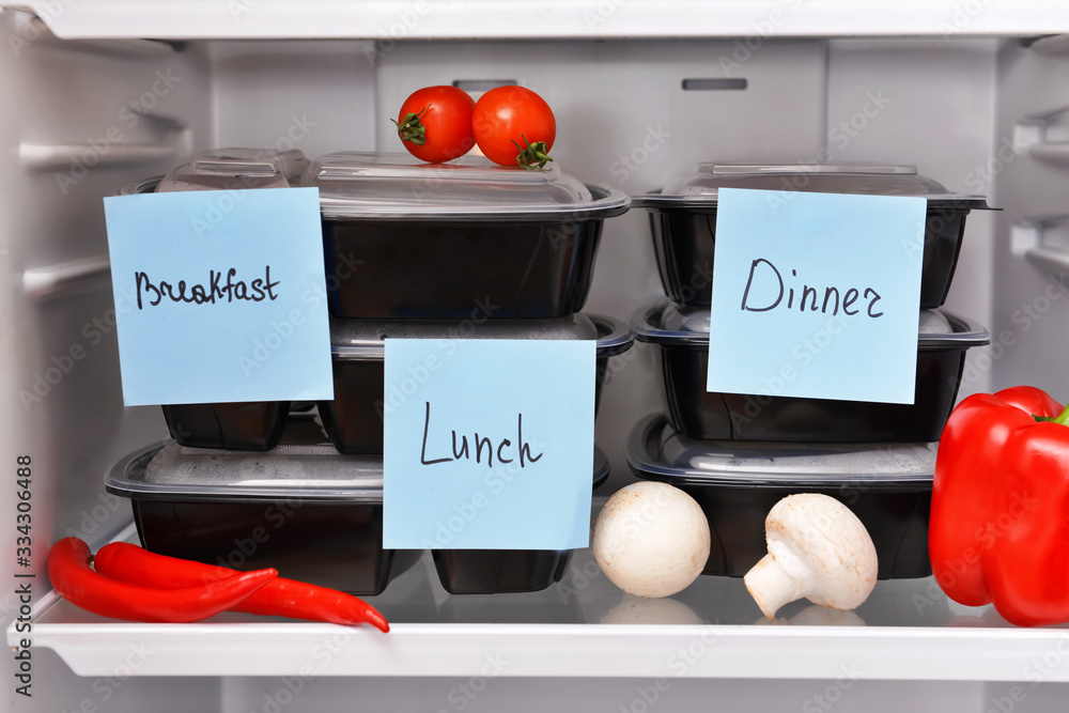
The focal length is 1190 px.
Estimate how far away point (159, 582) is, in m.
0.439
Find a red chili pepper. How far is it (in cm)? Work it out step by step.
Location: (256, 602)
Edges: (97, 555), (388, 623)
Size in the image = sqrt((388 - 97)^2 + (623 - 555)^2) = 299 px
True size: about 10.8 cm
Distance = focal length * true size / size in the image = 1190 * 10.8 / 299 = 43.0 cm
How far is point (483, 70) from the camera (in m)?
0.561
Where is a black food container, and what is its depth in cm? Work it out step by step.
Location: (699, 218)
Edges: (651, 221), (985, 205)
Size in the image = sqrt((985 - 651)^2 + (221 - 205)^2) = 334 px
True size: about 13.1 cm
Distance = focal length * true size / size in the image = 1190 * 13.1 / 334 = 46.7 cm
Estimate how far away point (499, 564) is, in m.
0.456
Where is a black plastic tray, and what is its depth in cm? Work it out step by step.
Location: (800, 411)
Edges: (665, 394), (957, 394)
Size in the image = 957 - 665 = 292 px
True size: about 11.4 cm
Distance = focal length * true size / size in the image = 1190 * 11.4 / 292 = 46.5 cm
